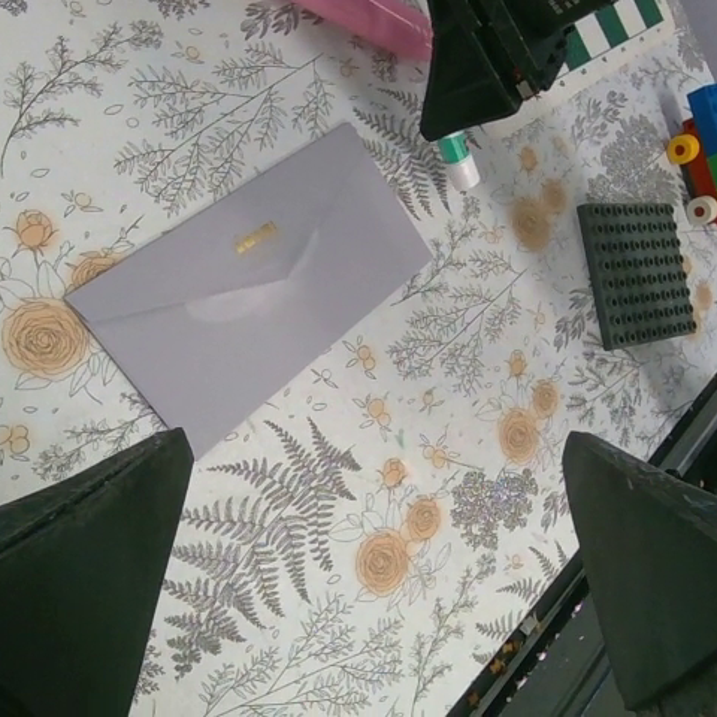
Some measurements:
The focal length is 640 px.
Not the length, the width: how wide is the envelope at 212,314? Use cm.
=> Just about 11.0 centimeters.
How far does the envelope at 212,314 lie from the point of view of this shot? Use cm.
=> The depth is 36.9 centimeters.
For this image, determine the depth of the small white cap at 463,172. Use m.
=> The depth is 0.468 meters.
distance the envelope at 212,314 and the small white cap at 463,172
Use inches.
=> Approximately 8.5 inches.
